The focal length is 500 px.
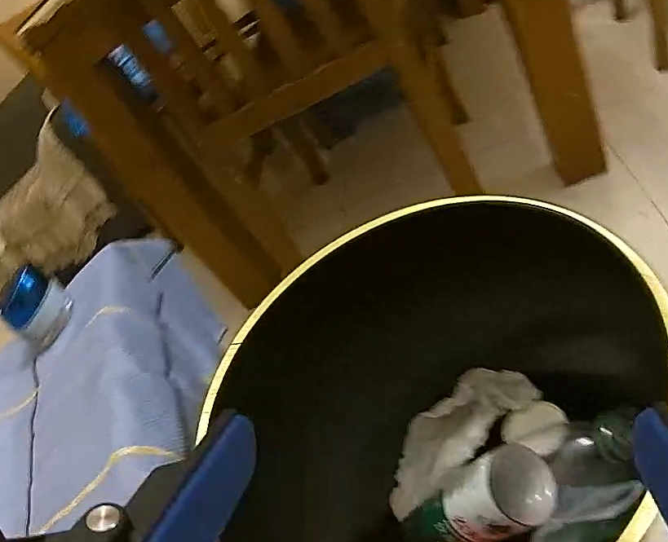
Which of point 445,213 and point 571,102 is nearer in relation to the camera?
point 445,213

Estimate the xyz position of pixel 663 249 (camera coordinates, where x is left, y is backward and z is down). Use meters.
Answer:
(-0.510, -0.660, -0.035)

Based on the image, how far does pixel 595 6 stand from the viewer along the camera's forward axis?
1.320 meters

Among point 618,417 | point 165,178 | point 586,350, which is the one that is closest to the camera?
point 618,417

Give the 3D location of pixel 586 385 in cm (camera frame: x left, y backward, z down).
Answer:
(-17.1, -30.8, 8.0)

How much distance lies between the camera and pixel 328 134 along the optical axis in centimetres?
145.7

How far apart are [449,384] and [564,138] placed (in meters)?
0.604

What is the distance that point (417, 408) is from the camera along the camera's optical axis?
0.389 meters

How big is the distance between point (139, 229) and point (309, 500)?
65.22 inches

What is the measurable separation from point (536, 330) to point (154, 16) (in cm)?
67.2

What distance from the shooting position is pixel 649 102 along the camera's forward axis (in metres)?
0.891

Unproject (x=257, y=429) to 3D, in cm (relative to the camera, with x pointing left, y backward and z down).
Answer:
(4.9, -29.3, 9.5)

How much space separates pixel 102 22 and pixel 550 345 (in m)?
0.780

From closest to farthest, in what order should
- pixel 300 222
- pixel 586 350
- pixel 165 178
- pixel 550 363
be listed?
pixel 586 350, pixel 550 363, pixel 165 178, pixel 300 222

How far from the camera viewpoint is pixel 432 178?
110.4 centimetres

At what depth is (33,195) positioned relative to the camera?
1672 millimetres

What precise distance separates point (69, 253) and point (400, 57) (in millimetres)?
1644

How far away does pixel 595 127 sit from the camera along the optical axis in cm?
76.6

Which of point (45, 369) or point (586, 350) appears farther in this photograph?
point (45, 369)

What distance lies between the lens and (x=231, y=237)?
3.289 ft

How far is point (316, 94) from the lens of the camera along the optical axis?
729 mm

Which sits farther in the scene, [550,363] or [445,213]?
[550,363]

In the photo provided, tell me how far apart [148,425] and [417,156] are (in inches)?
41.45
